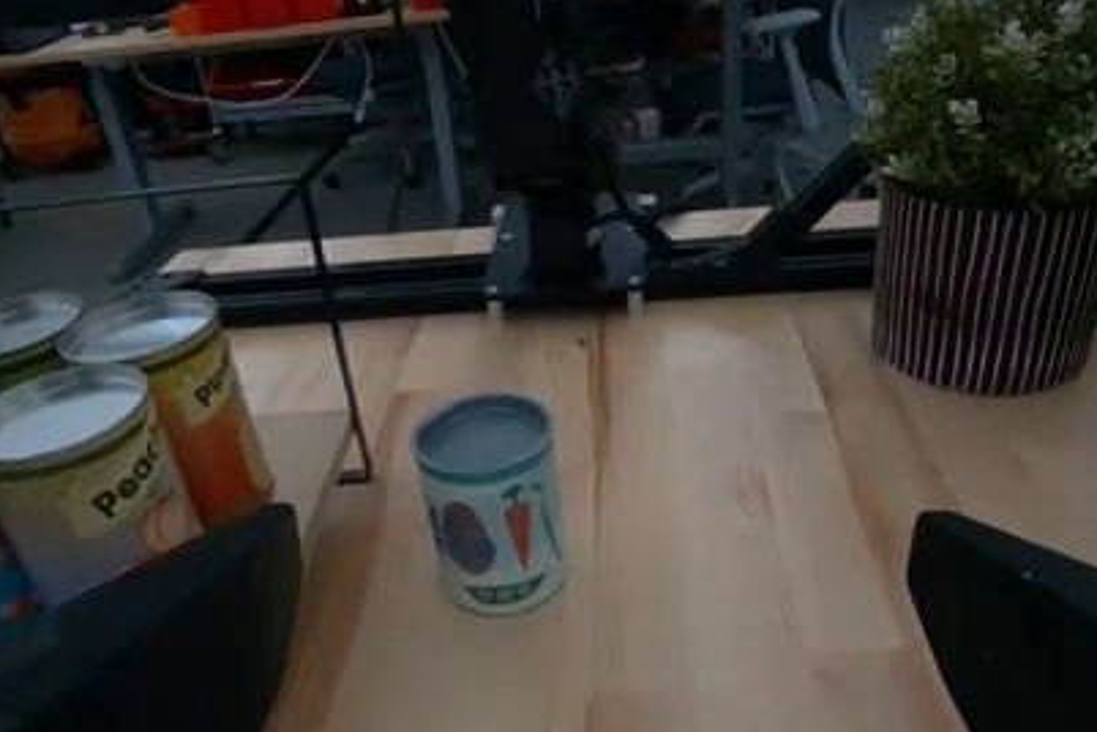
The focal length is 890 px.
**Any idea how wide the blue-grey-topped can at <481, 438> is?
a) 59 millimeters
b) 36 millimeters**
a

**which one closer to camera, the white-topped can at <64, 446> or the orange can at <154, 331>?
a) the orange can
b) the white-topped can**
b

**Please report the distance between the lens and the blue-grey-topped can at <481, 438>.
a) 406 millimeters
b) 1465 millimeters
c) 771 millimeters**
a

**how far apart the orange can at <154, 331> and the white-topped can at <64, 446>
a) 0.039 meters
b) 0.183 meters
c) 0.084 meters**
c

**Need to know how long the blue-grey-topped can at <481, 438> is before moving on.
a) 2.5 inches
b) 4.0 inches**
b

